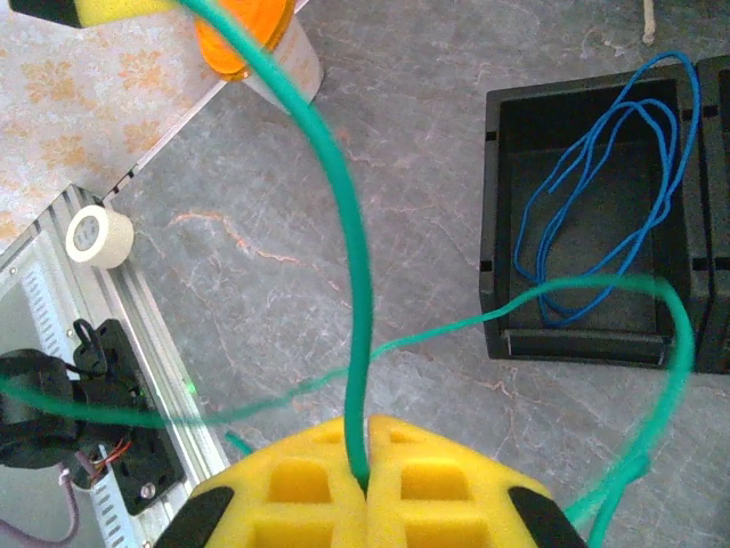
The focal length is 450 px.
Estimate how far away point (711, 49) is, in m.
0.332
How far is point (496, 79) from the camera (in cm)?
39.1
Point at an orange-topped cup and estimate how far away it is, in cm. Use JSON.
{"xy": [269, 22], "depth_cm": 36.6}
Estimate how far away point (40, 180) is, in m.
0.561
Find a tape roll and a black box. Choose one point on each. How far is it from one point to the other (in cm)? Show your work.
Tape roll: at (99, 236), depth ≈ 48.9 cm
Black box: at (713, 71), depth ≈ 25.5 cm
Gap across the image ≈ 50.3 cm
Depth gap = 48.9 − 25.5 = 23.4 cm
Distance = √(gap across the image² + depth gap²) = √(50.3² + 23.4²) = 55.5 cm
